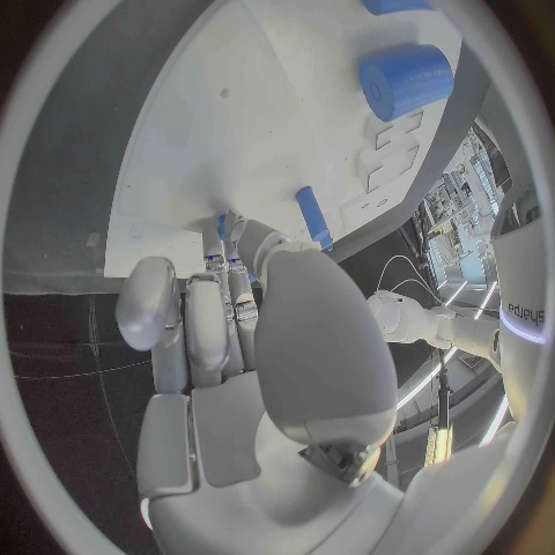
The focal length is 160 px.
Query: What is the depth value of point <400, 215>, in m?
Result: 0.415 meters
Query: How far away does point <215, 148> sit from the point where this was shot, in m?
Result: 0.083 meters
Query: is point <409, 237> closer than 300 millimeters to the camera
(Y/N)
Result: N
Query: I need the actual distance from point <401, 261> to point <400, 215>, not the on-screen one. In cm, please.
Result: 29.7 centimeters
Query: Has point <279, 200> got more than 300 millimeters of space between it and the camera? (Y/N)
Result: N
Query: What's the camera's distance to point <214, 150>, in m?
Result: 0.084 meters
